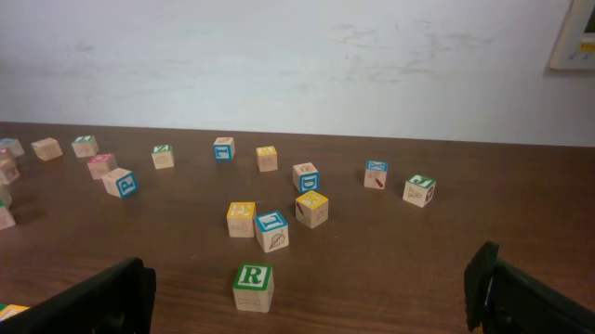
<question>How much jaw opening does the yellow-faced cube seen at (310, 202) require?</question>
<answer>~4 centimetres</answer>
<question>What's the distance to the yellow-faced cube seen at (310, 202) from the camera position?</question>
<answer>~37 centimetres</answer>
